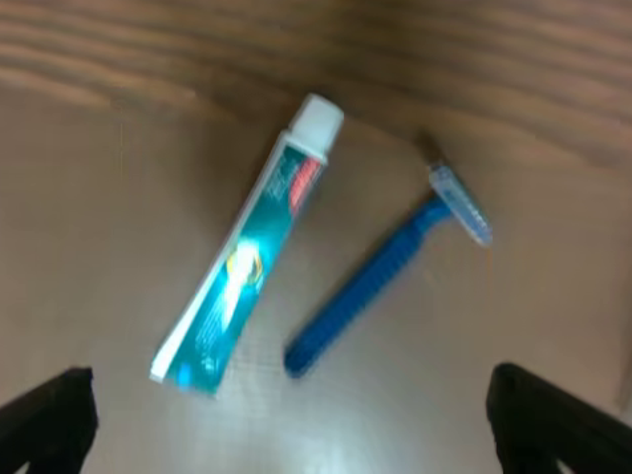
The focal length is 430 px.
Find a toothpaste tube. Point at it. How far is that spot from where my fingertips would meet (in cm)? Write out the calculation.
Where the fingertips would meet: at (278, 388), depth ~ 9.5 cm
Toothpaste tube: at (193, 355), depth ~ 19.8 cm
Forward = object depth - fingertip depth = 19.8 - 9.5 = 10.3 cm
Right of the fingertips ~ -4.0 cm
Down from the fingertips ~ 2.1 cm
Distance = sqrt(forward**2 + right**2 + down**2) = sqrt(10.3**2 + (-4.0)**2 + 2.1**2) = 11.2 cm
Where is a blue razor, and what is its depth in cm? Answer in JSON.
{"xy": [453, 202], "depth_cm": 20.0}
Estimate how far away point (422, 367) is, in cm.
20.7
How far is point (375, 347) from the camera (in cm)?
20.7
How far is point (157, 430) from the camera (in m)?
0.211
